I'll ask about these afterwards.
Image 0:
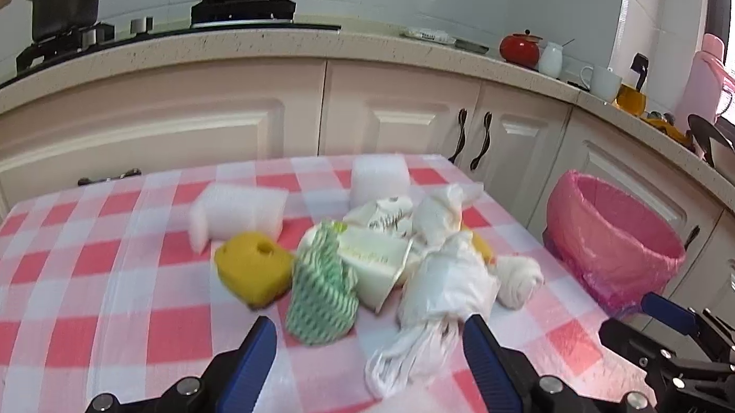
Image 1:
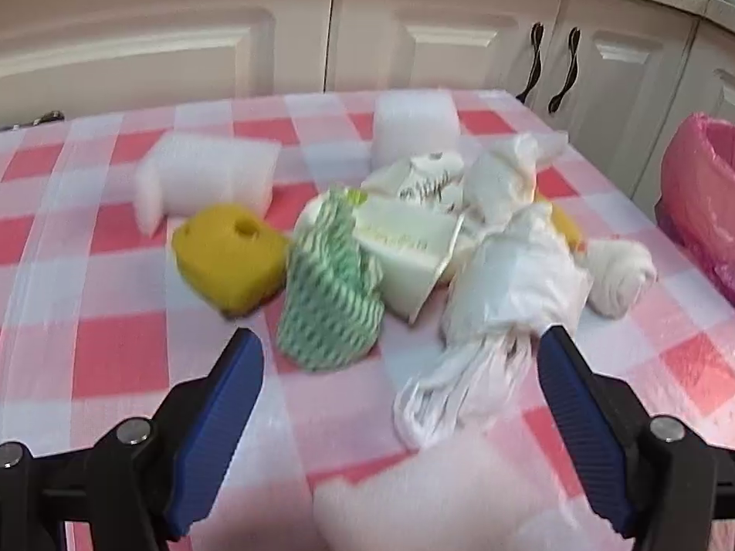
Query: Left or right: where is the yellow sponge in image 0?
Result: Left
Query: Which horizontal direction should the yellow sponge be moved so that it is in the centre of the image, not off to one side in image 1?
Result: Right
